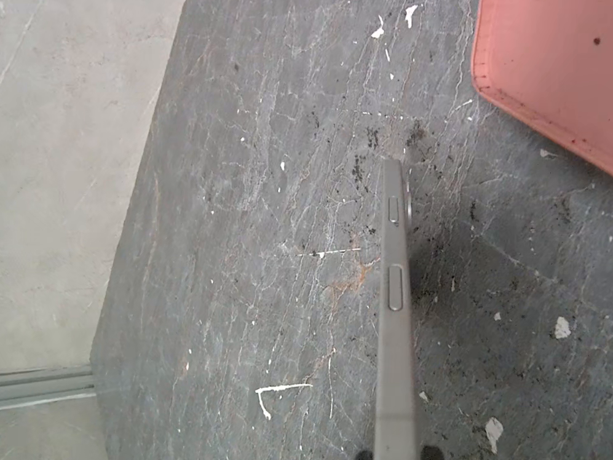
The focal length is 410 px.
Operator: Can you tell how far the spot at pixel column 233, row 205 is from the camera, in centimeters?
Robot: 36.8
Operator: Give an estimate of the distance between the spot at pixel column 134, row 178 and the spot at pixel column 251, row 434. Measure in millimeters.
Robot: 411
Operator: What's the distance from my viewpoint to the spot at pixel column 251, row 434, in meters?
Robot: 0.315
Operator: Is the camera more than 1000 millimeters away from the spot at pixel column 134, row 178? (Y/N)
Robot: N
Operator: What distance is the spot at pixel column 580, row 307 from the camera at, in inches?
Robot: 5.3
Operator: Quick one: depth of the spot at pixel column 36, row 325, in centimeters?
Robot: 69.5
